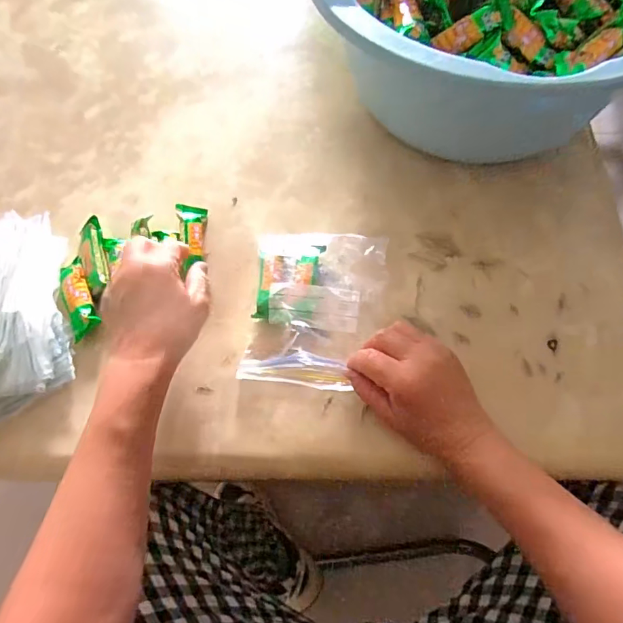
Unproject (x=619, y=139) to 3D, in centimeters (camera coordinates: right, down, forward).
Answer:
(73.0, -40.7, 105.7)

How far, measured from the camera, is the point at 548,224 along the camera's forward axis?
0.461m

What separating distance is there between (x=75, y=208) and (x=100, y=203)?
0.093 ft

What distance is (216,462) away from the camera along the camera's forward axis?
1.258ft

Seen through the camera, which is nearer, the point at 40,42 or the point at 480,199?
the point at 480,199

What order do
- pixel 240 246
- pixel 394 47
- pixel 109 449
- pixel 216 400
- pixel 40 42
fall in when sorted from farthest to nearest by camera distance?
pixel 40 42
pixel 240 246
pixel 216 400
pixel 394 47
pixel 109 449

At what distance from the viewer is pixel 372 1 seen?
1.308 ft

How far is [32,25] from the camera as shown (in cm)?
60.3

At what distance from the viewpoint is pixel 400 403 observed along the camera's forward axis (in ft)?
1.160

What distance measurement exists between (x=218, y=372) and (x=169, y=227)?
16.8 centimetres

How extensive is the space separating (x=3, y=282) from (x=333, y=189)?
33.2 cm

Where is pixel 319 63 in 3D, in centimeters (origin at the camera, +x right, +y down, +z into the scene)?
(1.0, -30.7, 55.3)

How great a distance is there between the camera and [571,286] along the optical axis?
43.8cm

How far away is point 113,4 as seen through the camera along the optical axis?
24.43 inches

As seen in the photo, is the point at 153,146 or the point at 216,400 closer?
the point at 216,400

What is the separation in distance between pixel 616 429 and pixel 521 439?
0.274 ft

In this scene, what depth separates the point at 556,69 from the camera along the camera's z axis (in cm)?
37.8

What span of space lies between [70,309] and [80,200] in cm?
14.4

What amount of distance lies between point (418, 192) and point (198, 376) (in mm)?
299

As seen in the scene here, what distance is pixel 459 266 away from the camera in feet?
1.482

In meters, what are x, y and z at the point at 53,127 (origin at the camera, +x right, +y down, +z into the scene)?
(-0.319, -0.228, 0.553)

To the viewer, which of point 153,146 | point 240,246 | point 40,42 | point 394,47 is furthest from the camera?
point 40,42

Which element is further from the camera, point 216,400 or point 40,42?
point 40,42
